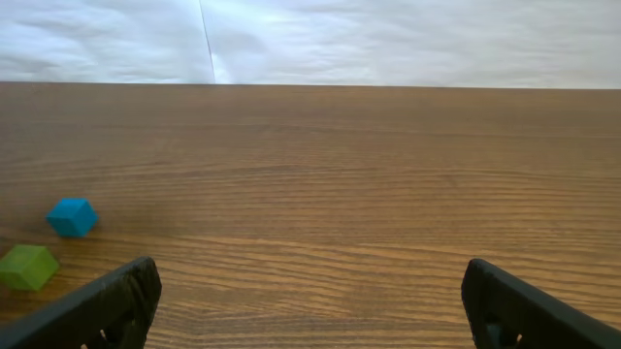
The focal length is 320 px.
A gripper closing on the blue cube at x=72, y=217 needs an opening of about 4.1 centimetres.
For the blue cube at x=72, y=217 versus the green cube at x=27, y=267, closer to the camera is the green cube.
A string stretched from the blue cube at x=72, y=217 to the green cube at x=27, y=267 would measure 5.9 centimetres.
